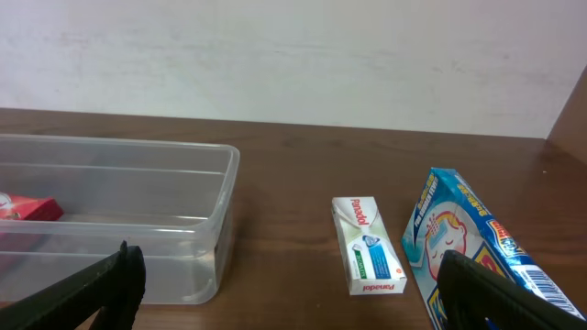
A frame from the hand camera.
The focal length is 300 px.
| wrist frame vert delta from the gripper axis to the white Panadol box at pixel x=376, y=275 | down 134 mm |
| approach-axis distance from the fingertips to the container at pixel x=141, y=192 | 221 mm |
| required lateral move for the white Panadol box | right |
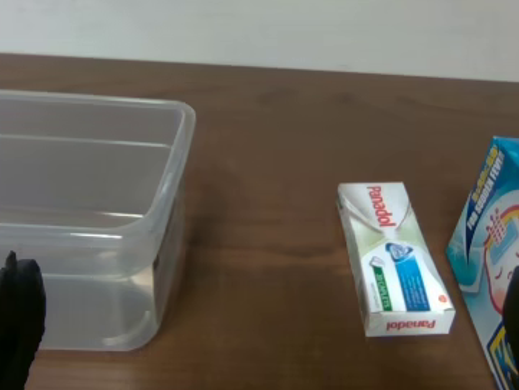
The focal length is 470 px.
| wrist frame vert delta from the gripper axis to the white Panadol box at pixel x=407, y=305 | down 134 mm |
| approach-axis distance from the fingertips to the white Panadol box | 133 mm |
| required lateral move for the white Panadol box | right |
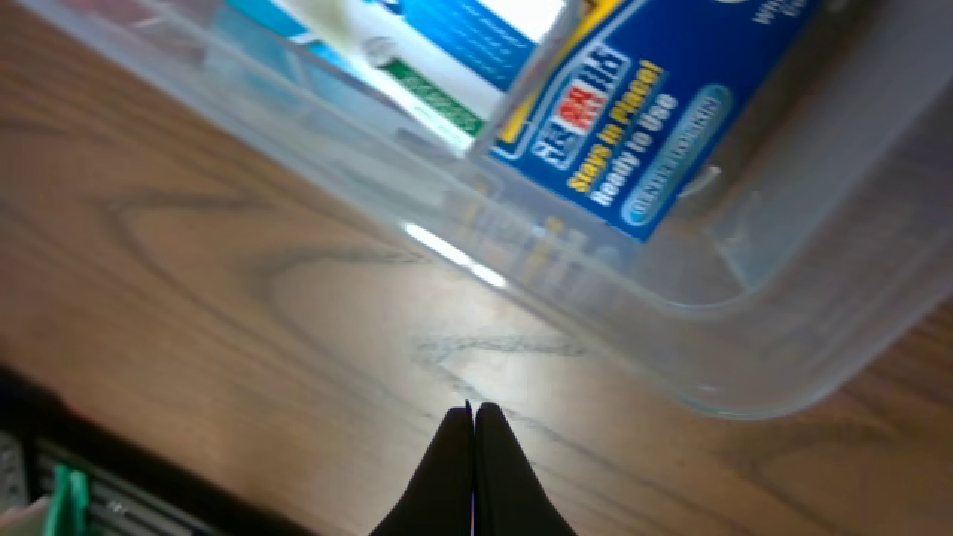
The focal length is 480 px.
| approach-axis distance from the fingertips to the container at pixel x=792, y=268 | 85 mm |
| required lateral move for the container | right |
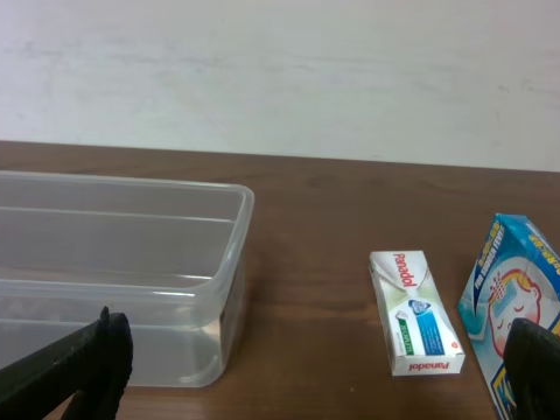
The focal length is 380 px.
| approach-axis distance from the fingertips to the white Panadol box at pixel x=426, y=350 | 133 mm |
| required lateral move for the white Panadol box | right |
